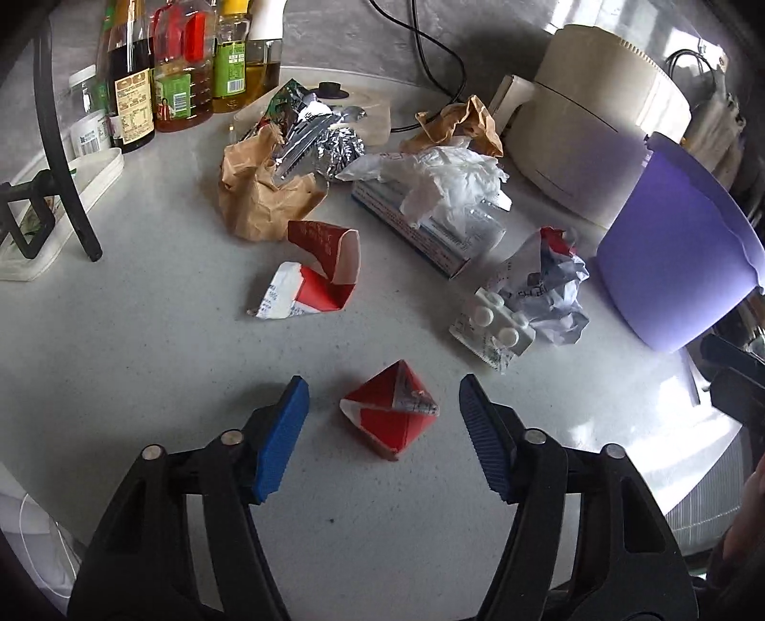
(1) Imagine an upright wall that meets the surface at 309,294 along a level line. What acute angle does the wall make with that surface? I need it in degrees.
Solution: 51
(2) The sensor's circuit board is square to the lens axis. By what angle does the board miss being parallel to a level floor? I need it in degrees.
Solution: 37
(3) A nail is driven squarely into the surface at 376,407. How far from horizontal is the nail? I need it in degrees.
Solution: 70
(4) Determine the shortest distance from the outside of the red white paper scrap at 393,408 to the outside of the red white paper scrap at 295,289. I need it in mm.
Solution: 44
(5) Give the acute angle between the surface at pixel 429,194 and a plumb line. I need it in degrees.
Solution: 29
